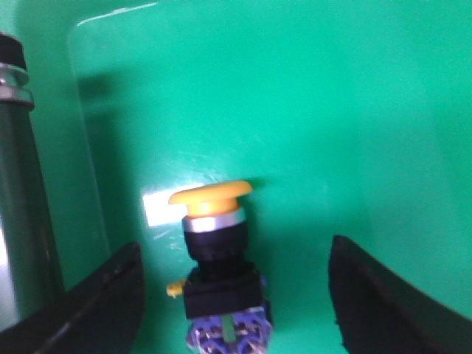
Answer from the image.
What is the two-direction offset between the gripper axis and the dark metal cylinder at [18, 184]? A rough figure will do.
Left 8 centimetres, up 2 centimetres.

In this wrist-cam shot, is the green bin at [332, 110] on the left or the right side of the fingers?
Right.

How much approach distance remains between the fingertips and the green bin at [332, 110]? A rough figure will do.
9 centimetres.

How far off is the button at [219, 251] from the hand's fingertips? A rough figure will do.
4 centimetres.

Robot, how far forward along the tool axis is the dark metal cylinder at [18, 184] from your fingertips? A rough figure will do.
2 centimetres.

